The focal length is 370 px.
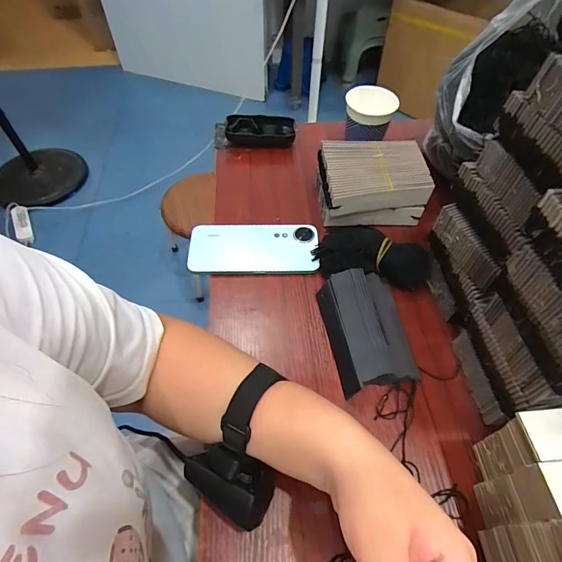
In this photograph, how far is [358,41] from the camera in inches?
79.00

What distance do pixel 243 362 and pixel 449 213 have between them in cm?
25.3

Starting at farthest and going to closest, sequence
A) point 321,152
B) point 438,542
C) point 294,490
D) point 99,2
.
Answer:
point 99,2, point 321,152, point 294,490, point 438,542

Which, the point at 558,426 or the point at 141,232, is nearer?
the point at 558,426

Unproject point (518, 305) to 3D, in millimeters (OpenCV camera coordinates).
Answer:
(191, 20, 299)

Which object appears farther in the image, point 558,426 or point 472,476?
point 472,476

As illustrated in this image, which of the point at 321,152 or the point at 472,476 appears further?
the point at 321,152

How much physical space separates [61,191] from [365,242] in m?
1.65

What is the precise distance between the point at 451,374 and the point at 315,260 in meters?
0.20

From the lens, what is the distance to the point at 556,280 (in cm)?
24.5

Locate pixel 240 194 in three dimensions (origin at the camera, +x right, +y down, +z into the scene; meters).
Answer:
(-0.068, -0.143, 0.616)

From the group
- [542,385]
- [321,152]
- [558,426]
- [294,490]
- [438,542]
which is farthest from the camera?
[321,152]

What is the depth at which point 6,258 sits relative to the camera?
219 mm

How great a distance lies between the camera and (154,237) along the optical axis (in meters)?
1.46

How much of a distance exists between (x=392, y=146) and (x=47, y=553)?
0.51 m

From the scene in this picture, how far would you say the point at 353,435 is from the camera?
0.801 feet

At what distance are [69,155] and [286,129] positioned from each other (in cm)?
150.0

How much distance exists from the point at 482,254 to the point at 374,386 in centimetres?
16.4

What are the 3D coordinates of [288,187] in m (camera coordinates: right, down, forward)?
(0.012, -0.150, 0.596)

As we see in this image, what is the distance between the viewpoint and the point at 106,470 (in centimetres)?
22.3

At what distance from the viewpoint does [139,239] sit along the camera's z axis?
147.7cm

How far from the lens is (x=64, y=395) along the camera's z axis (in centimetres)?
21.6

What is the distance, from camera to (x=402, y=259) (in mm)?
425
